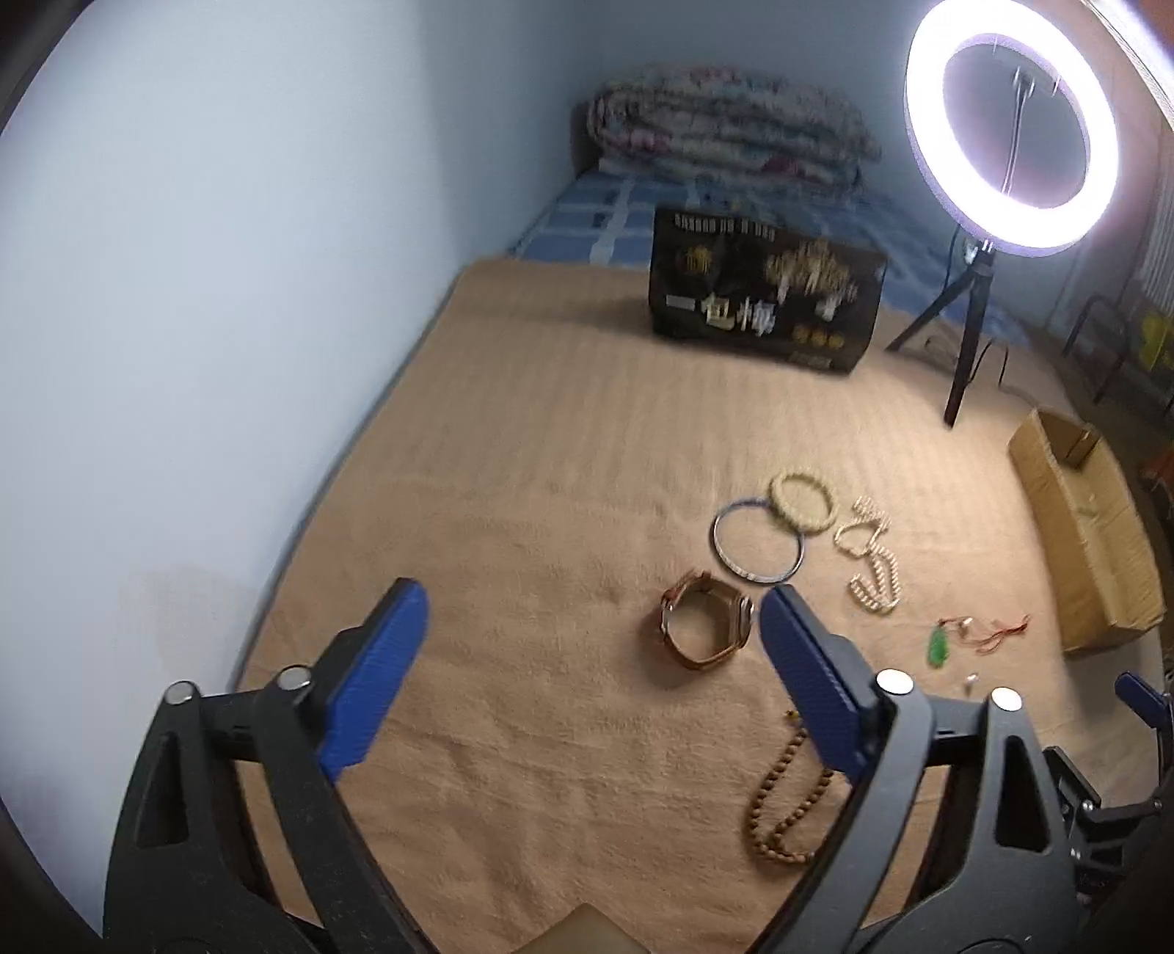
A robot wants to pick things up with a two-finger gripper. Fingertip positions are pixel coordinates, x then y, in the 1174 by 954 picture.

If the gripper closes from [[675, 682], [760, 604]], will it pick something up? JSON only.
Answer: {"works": true}

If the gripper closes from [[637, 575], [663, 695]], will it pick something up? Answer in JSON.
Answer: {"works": false, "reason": "slips"}

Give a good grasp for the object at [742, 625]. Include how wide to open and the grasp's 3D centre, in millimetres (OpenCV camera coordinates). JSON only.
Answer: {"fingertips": [[647, 591], [756, 655]], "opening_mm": 82, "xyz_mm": [71, 100, 263]}

